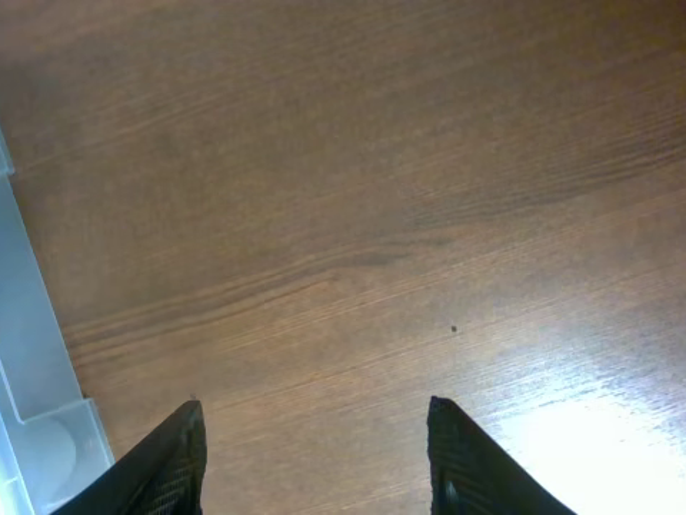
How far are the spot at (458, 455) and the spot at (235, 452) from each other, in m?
0.343 meters
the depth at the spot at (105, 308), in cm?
37.6 centimeters
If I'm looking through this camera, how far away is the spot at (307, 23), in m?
0.394 meters
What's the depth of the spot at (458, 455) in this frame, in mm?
77 millimeters
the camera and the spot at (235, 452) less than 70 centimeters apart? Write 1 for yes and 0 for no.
1
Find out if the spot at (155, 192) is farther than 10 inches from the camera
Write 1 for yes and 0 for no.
1
